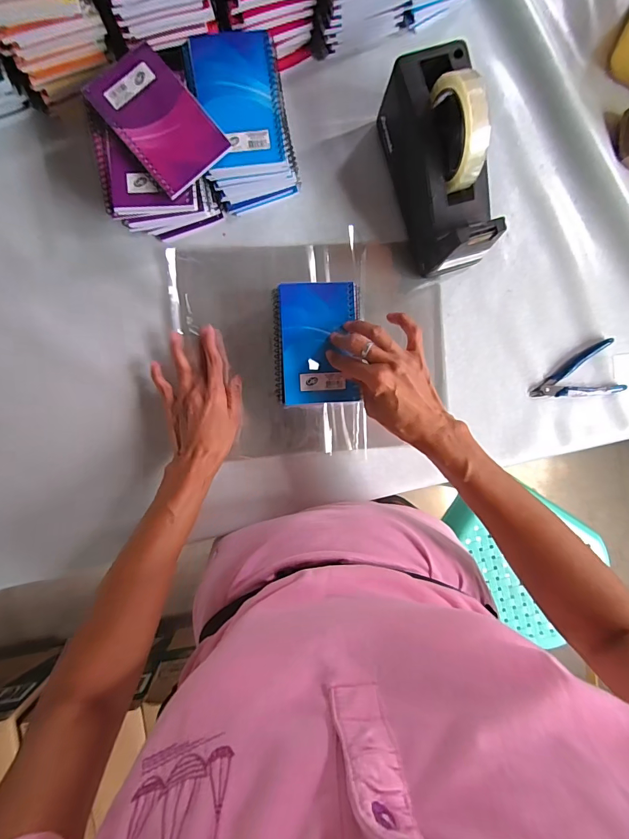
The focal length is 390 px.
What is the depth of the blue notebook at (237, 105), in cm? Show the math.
Endpoints: (225, 33), (245, 175)
True size ≈ 14.8 cm
Apparent size = √((245 - 225)² + (175 - 33)²) = 143 px
Distance from the camera = focal length × true size / apparent size = 390 × 14.8 / 143 = 40.4 cm
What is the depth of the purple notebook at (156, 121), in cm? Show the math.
Endpoints: (110, 65), (204, 173)
True size ≈ 14.2 cm
Apparent size = √((204 - 110)² + (173 - 65)²) = 143 px
Distance from the camera = focal length × true size / apparent size = 390 × 14.2 / 143 = 38.7 cm
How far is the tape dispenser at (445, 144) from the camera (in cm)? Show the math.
Endpoints: (413, 51), (472, 264)
True size ≈ 24.1 cm
Apparent size = √((472 - 413)² + (264 - 51)²) = 221 px
Distance from the camera = focal length × true size / apparent size = 390 × 24.1 / 221 = 42.5 cm
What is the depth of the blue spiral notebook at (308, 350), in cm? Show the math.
Endpoints: (316, 282), (319, 404)
True size ≈ 13.5 cm
Apparent size = √((319 - 316)² + (404 - 282)²) = 122 px
Distance from the camera = focal length × true size / apparent size = 390 × 13.5 / 122 = 43.2 cm
